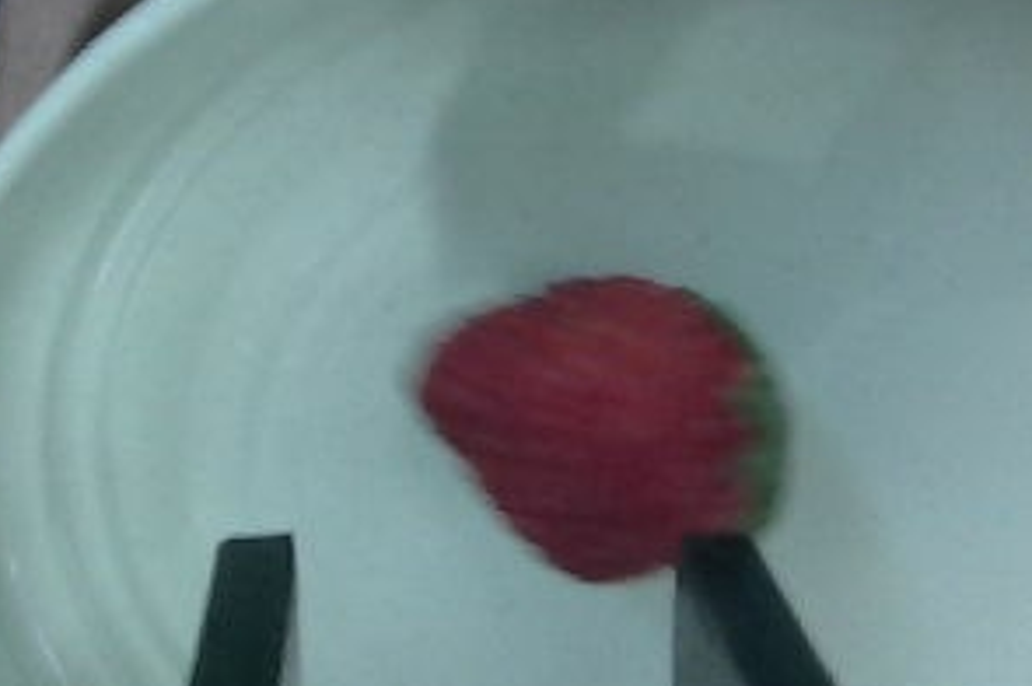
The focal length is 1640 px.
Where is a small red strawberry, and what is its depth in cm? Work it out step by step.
Position in the image: (606, 407)
Endpoints: (480, 483), (758, 351)
Size in the image = √((758 − 480)² + (483 − 351)²) = 308 px
Actual size ≈ 3.5 cm
Depth = focal length × actual size ÷ size in the image = 1640 × 3.5 ÷ 308 = 18.6 cm
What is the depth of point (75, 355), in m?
0.18
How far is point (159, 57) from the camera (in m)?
0.15
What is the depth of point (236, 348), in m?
0.18
